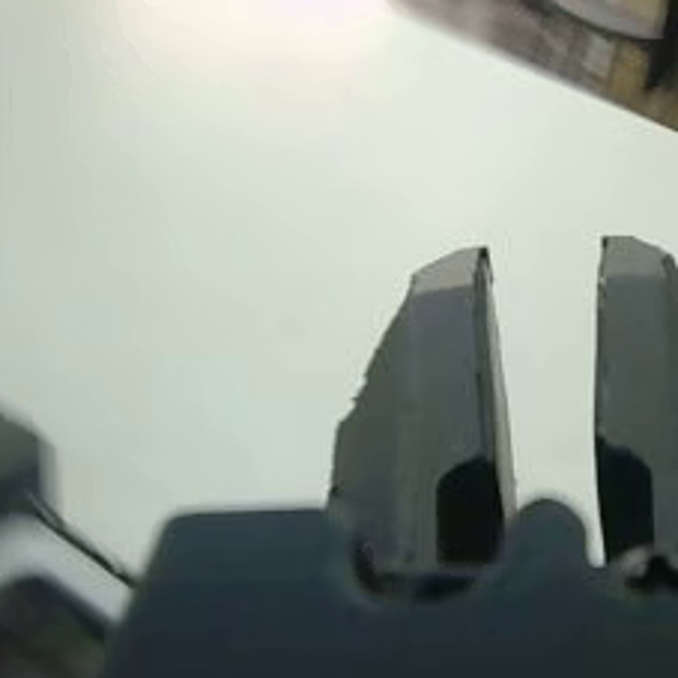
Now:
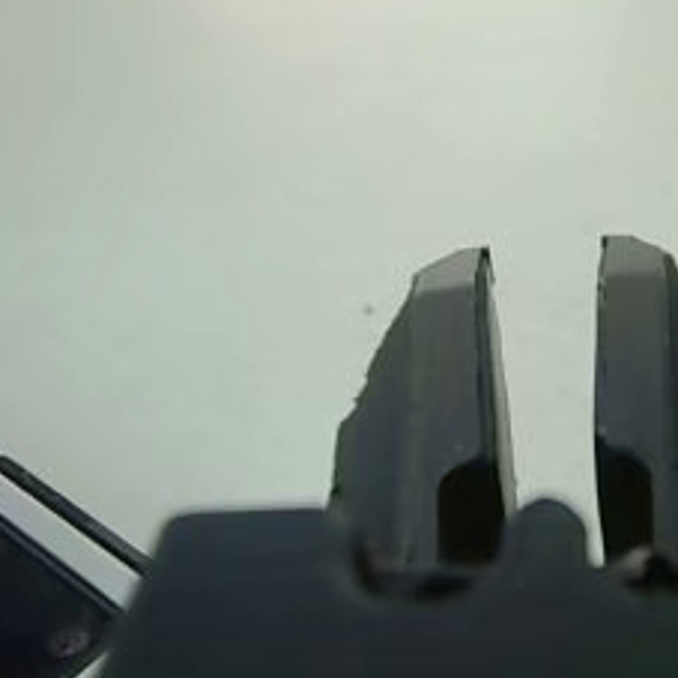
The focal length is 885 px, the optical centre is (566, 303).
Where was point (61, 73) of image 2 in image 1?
[112, 172]
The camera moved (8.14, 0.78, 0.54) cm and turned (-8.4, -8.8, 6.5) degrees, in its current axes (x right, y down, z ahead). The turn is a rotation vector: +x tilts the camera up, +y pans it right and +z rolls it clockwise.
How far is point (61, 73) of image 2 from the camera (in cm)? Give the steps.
Same point in image 1: (112, 172)
Lens distortion: small
Corrected for the turn = (112, 172) rotated by (8.4, 8.8, -6.5) degrees = (244, 92)
Parallax in x = 244 - 61 = 183 px
Pixels from centre = 244 - 566 = -322 px
Depth = (focal length × move right - pixels from centre × move ahead) / parallax = (885 × 8.14 - (-322) × 0.54) / 183 = (7203.9 - (-173.88)) / 183 = 7377.78 / 183 = 40.3 cm
